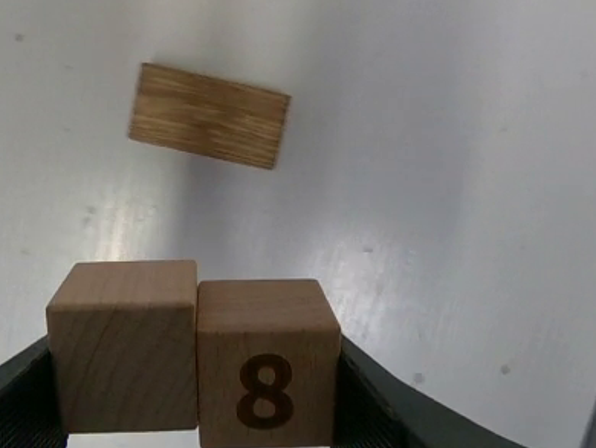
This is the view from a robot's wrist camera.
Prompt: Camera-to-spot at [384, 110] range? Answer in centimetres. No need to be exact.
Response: 26

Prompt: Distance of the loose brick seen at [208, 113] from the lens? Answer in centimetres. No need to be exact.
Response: 24

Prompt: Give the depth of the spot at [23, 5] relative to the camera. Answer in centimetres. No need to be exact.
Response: 24

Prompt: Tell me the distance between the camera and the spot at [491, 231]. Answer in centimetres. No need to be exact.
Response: 27

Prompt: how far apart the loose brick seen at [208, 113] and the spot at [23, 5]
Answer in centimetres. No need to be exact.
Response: 9

